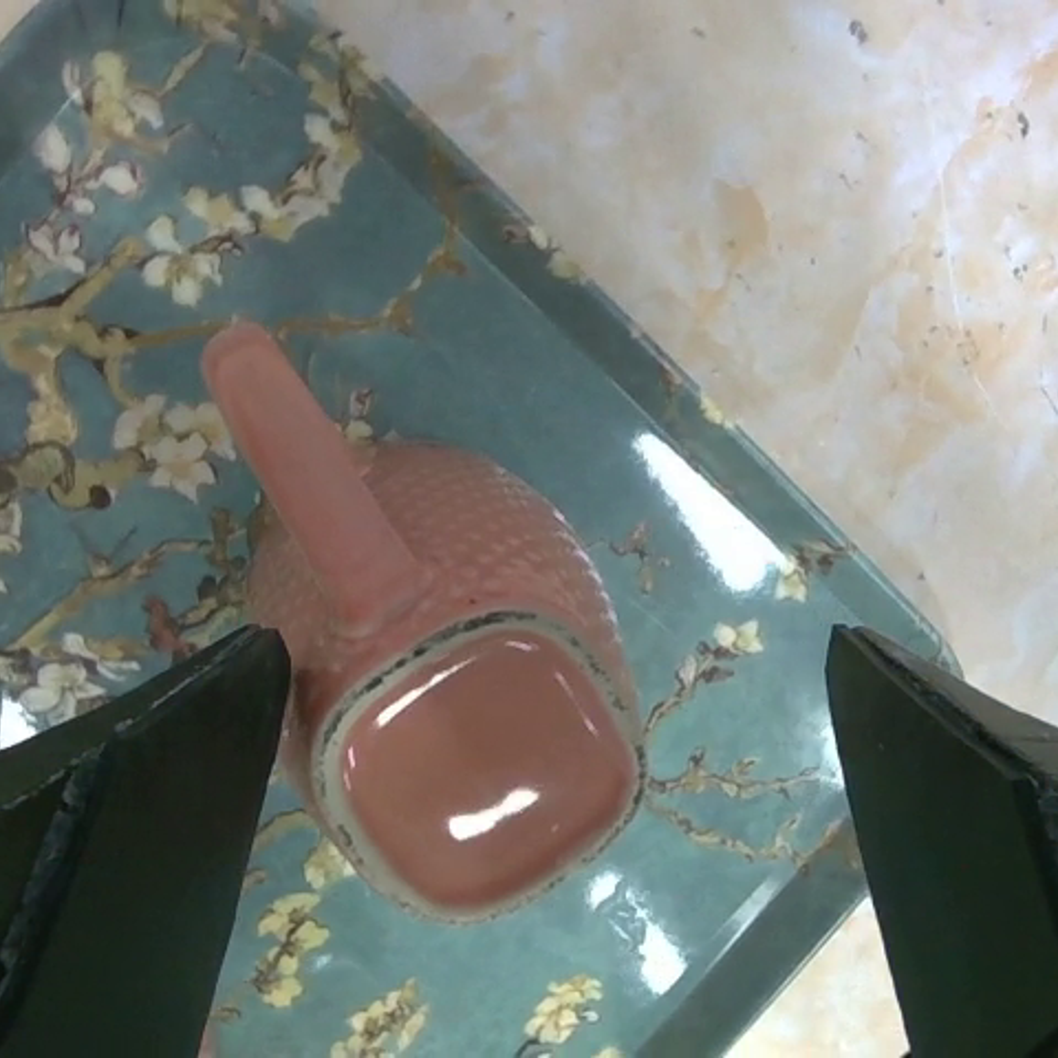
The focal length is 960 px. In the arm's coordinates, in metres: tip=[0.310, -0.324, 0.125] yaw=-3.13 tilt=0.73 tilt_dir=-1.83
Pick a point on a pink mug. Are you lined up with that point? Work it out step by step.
Pink mug: at (514, 677)
Going straight down, the gripper lands at: (553, 652)
Error right in the picture: about -0.007 m
Error up in the picture: about -0.003 m
Picture right, in the arm's axes = (cos(yaw), sin(yaw)) = (cos(-3.13), sin(-3.13)) = (-1.000, -0.012)
Picture up, in the arm's axes = (-sin(yaw), cos(yaw)) = (0.012, -1.000)
Move = error right * picture right + error up * picture up = -0.007 * (-1.000, -0.012) + (-0.003) * (0.012, -1.000) = (0.007, 0.003) m
Target = tip + move = (0.310, -0.324) + (0.007, 0.003) = (0.317, -0.321) m
Distance to move = sqrt(0.007^2 + 0.003^2) = 0.008 m
Lined up (within 0.02 m)? 0.008 < 0.02, so yes
